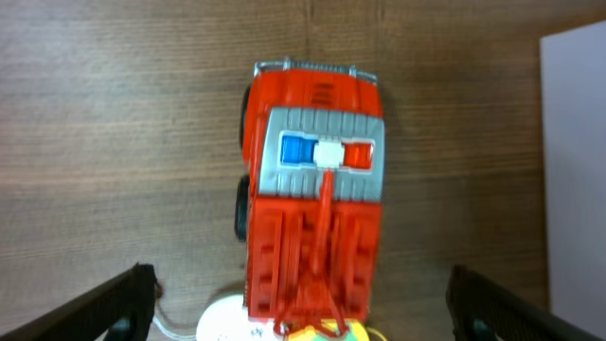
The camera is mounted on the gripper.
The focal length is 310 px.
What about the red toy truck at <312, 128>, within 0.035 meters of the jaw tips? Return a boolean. false
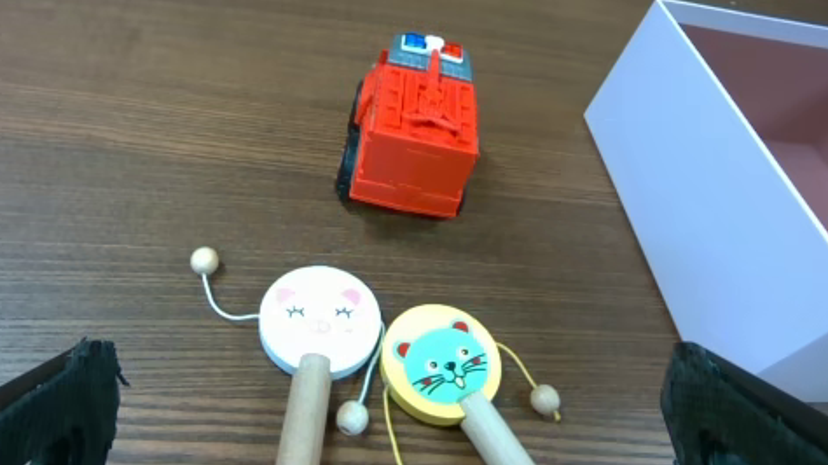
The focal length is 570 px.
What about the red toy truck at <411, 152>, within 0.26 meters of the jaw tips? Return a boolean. true
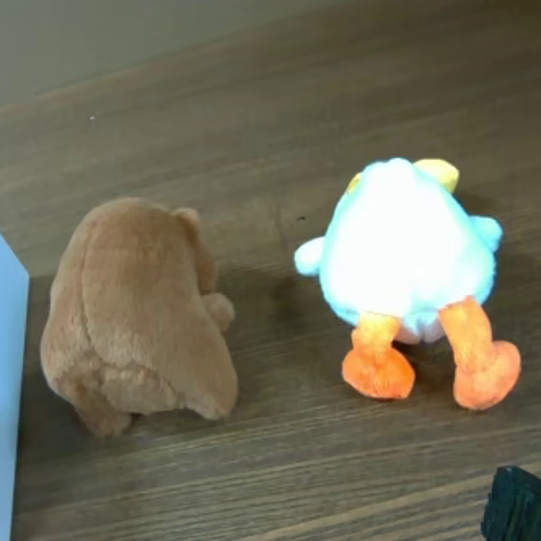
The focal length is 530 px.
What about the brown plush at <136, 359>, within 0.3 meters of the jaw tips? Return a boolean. true
